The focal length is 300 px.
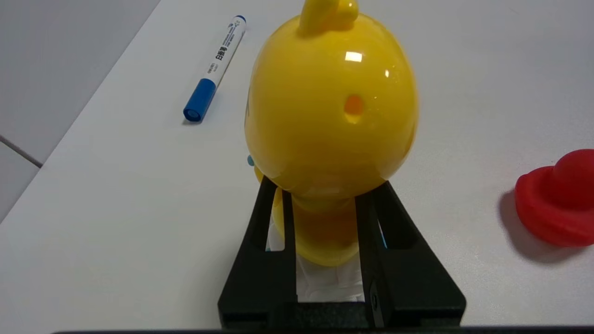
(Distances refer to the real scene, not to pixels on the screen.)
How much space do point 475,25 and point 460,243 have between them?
22.9 centimetres

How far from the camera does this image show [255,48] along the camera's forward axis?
306mm

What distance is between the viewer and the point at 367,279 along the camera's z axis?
0.091 meters

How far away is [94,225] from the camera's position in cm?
20.7

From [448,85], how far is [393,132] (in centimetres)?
19.6

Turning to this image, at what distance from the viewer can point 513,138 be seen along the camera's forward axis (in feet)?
0.673

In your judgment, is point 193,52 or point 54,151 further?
point 193,52

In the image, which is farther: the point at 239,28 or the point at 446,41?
the point at 239,28

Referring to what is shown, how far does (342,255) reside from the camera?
0.126m

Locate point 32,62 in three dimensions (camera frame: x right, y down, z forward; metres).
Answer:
(-0.210, -0.084, 0.236)

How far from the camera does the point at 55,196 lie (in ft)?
0.744

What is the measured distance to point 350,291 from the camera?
0.161 metres

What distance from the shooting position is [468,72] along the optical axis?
248 millimetres

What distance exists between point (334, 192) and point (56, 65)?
29.0 cm

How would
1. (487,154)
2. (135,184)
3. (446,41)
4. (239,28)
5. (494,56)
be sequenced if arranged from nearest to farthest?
(487,154)
(135,184)
(494,56)
(446,41)
(239,28)

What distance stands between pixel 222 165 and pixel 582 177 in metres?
0.209

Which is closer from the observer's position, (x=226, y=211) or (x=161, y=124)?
(x=226, y=211)

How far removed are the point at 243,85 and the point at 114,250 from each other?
16.8 cm

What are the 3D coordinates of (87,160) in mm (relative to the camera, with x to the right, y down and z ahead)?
(-173, -7, 245)

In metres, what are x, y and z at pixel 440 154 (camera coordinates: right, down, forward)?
(0.099, -0.010, 0.205)

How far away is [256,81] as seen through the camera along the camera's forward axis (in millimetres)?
85

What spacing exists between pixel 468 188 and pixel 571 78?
14.1cm

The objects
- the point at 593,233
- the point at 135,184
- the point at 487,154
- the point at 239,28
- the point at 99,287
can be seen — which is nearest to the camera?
the point at 593,233
